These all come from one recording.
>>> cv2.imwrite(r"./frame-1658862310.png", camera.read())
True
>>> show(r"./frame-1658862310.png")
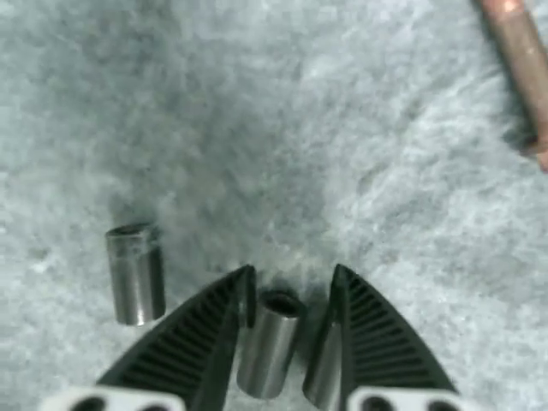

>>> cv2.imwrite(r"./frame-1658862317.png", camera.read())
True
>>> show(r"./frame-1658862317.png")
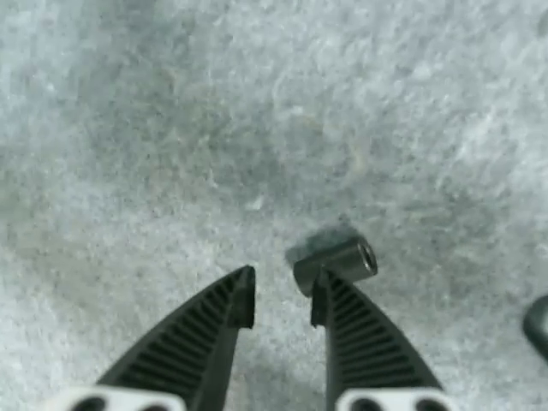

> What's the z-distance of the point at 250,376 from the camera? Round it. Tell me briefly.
The point at 250,376 sits about 21cm away.
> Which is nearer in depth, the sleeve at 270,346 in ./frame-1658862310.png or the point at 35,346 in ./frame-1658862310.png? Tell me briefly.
The sleeve at 270,346 in ./frame-1658862310.png is in front.
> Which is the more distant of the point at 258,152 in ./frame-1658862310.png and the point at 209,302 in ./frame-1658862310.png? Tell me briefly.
It would be the point at 258,152 in ./frame-1658862310.png.
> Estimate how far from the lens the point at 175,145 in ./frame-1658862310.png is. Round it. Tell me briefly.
Looks like 14cm.
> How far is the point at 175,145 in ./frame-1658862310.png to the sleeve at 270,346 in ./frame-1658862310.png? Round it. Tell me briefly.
It comes to 8cm.
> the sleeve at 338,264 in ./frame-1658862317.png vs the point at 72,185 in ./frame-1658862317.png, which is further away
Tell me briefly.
My answer is the point at 72,185 in ./frame-1658862317.png.
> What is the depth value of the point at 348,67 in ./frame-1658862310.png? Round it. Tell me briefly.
Depth: 12cm.
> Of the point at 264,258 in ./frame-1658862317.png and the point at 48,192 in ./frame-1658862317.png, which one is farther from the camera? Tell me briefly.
That's the point at 48,192 in ./frame-1658862317.png.
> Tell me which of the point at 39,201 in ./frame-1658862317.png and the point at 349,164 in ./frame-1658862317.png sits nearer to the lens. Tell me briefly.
The point at 349,164 in ./frame-1658862317.png is closest.
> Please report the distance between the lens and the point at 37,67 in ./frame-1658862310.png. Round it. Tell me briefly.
Roughly 14cm.
